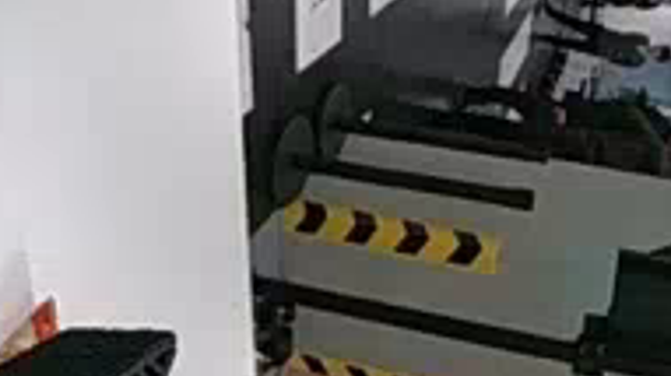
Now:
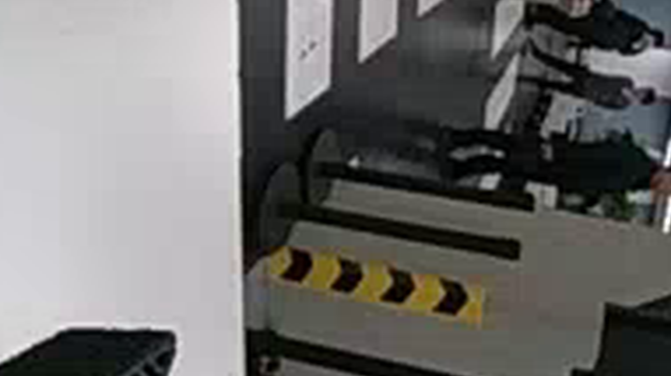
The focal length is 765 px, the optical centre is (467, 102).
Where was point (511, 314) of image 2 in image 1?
[524, 263]
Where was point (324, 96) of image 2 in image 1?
[336, 50]
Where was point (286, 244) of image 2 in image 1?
[300, 195]
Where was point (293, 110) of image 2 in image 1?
[304, 64]
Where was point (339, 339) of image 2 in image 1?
[354, 290]
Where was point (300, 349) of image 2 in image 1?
[315, 296]
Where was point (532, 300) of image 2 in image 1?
[545, 250]
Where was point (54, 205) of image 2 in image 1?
[44, 113]
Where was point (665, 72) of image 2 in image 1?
out of view
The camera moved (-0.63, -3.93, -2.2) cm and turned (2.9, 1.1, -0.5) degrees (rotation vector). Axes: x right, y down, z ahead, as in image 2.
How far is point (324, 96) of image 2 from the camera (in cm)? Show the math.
In image 1: (336, 50)
Lens distortion: small
Without the rotation = (336, 50) rotated by (-2.9, -1.1, 0.5) degrees = (321, 87)
Disparity in y = 87 - 96 = -9 px, too small to triangulate
Estimated depth ~ 305.2 cm
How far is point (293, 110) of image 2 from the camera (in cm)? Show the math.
In image 1: (304, 64)
Lens distortion: small
Without the rotation = (304, 64) rotated by (-2.9, -1.1, 0.5) degrees = (289, 101)
Disparity in y = 101 - 110 = -9 px, too small to triangulate
Estimated depth ~ 278.7 cm
